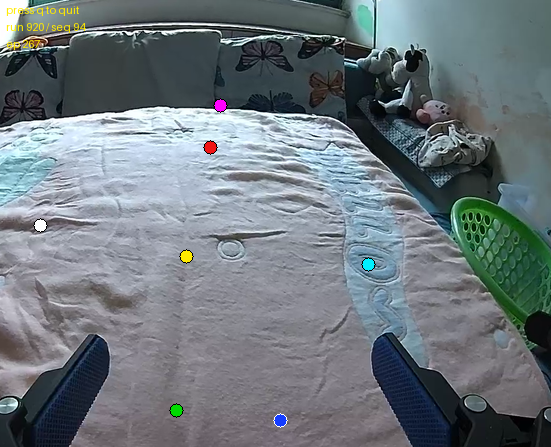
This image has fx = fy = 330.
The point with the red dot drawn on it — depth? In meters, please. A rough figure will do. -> 0.47
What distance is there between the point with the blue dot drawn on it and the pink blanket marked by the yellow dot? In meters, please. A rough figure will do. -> 0.16
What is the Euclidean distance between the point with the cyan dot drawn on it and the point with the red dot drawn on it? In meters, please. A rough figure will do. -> 0.28
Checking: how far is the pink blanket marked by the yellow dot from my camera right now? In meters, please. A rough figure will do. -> 0.28
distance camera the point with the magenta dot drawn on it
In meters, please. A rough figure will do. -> 1.18
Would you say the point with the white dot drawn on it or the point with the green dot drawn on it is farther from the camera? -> point with the white dot drawn on it
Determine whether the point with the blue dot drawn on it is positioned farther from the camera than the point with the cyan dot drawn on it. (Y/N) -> N
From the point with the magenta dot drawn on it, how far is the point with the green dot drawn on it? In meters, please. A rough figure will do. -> 1.16
